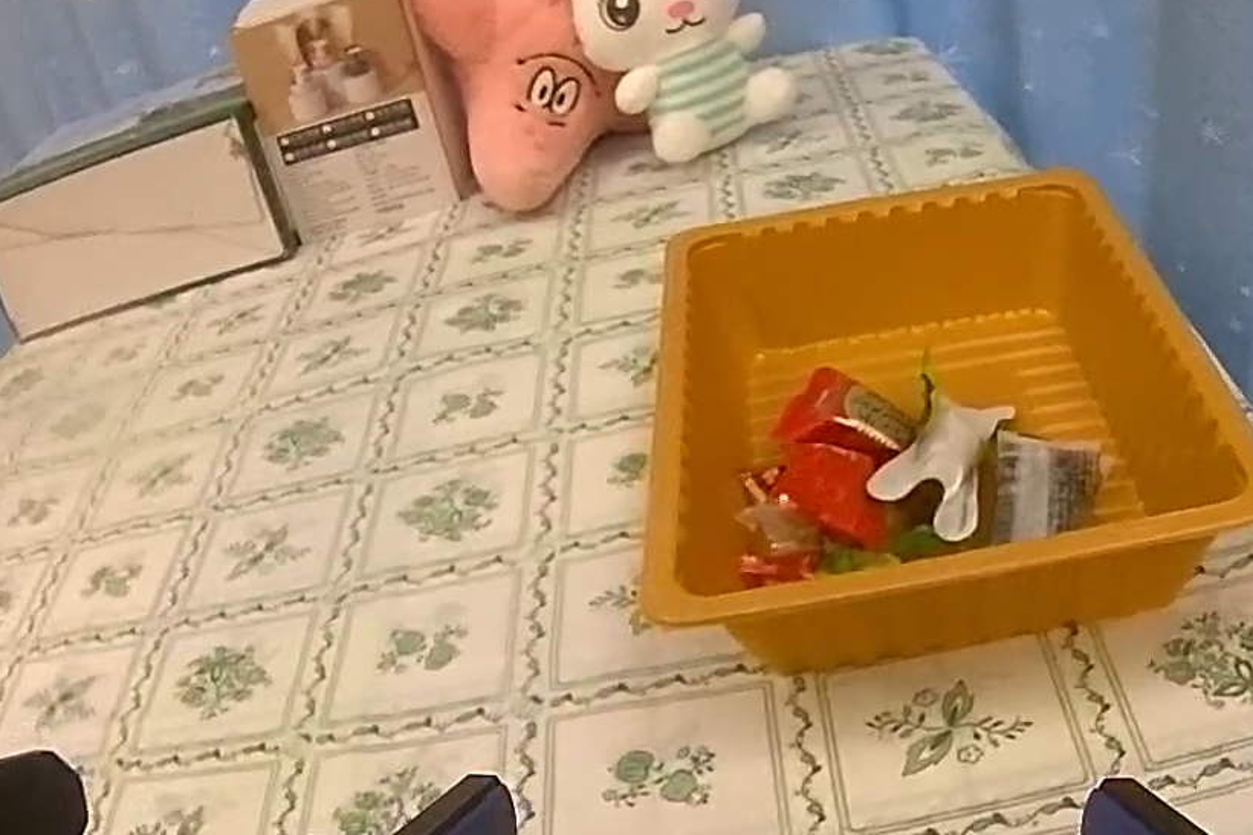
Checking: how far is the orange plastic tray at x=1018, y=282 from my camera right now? Roughly 0.566 m.
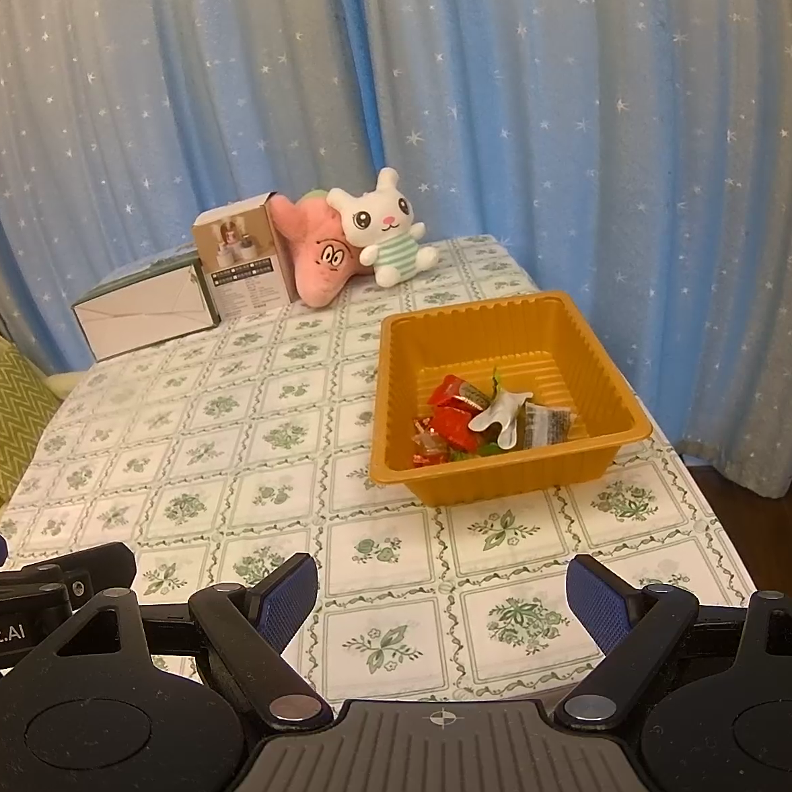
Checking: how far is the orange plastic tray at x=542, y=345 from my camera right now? Roughly 0.576 m.
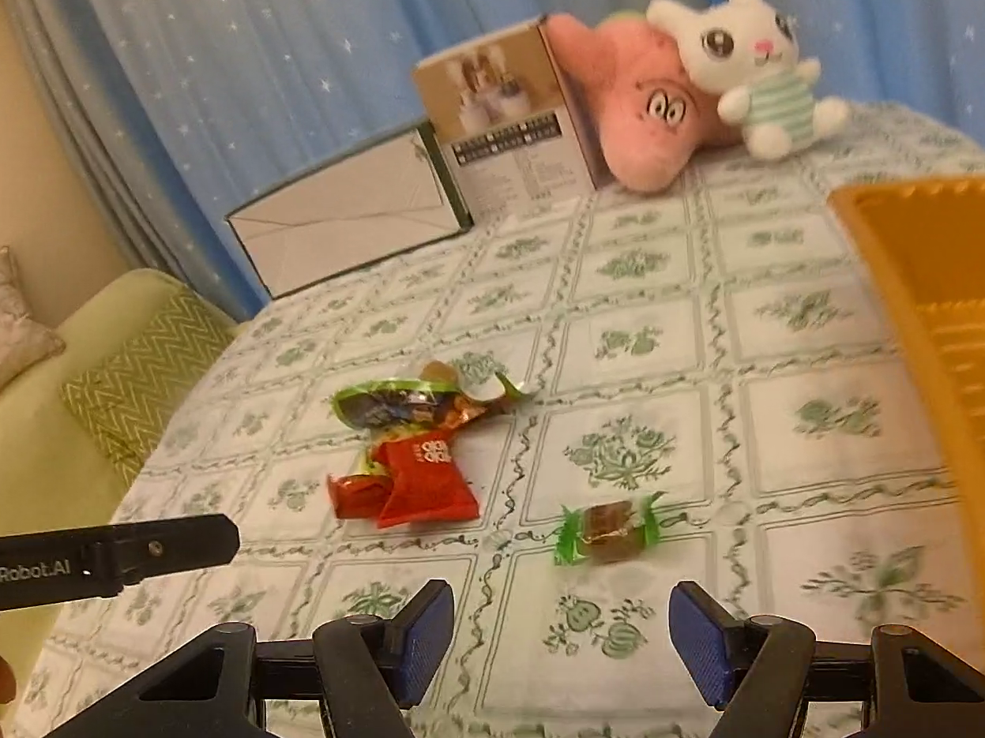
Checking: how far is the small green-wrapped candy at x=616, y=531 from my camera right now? Roughly 0.220 m.
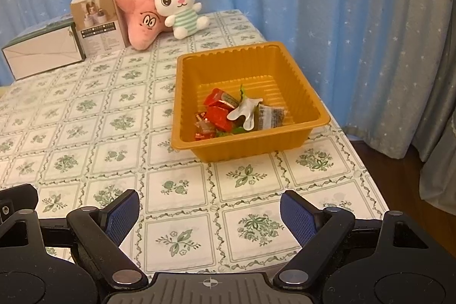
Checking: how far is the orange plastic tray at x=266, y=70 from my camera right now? Roughly 0.575 m.
